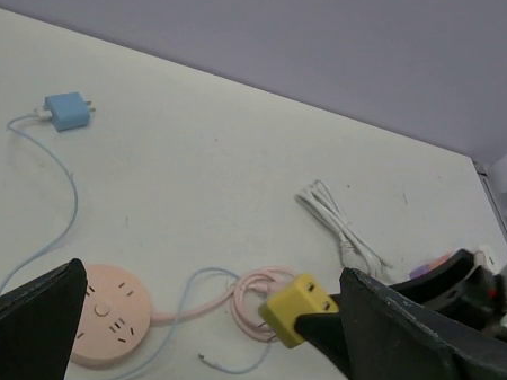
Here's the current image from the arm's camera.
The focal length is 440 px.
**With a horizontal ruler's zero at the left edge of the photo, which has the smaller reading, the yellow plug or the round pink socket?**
The round pink socket.

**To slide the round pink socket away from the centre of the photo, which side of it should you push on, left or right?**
Right.

